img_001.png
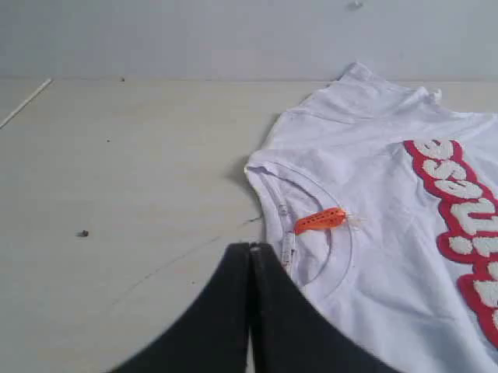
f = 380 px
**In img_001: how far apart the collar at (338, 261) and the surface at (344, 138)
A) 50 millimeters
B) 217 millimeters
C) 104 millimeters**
B

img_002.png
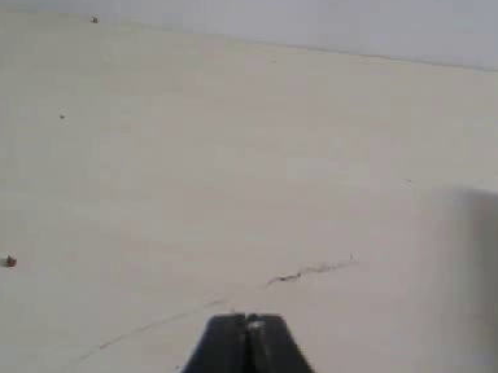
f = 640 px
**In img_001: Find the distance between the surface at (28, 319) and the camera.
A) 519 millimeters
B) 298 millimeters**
B

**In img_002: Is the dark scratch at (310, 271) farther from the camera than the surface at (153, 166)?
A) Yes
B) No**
B

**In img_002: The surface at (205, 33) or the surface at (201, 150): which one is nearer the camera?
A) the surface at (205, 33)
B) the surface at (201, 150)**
B

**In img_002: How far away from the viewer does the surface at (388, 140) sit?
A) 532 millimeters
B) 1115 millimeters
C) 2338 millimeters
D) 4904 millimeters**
A

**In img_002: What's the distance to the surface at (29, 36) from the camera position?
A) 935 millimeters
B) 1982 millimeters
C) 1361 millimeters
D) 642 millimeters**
D

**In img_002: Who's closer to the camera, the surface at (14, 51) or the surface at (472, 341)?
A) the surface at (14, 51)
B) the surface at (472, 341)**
B

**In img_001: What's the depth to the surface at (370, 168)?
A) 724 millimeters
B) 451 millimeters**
B

